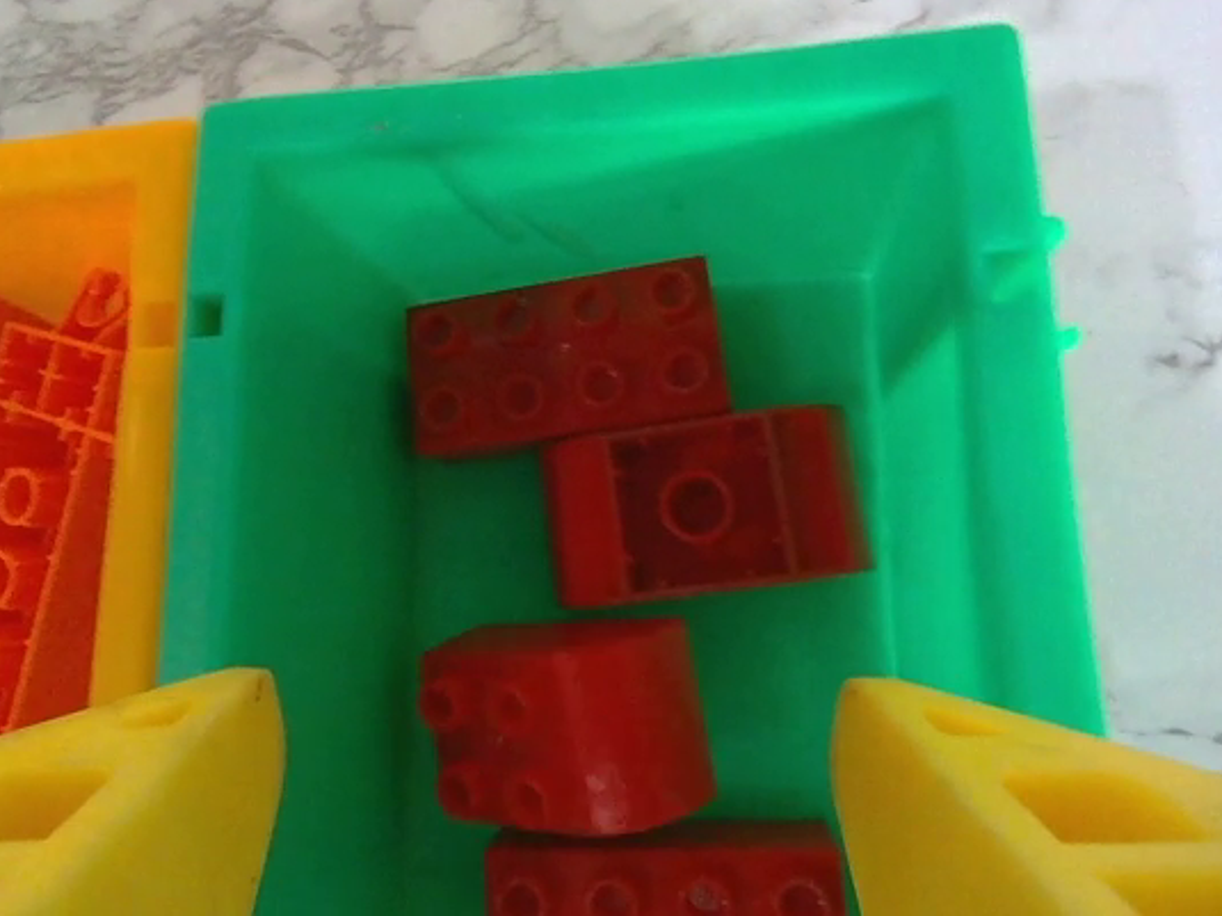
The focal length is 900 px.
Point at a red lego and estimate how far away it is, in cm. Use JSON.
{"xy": [565, 722], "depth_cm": 15.3}
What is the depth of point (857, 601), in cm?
17.8
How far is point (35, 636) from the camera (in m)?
0.163
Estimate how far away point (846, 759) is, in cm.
8.9
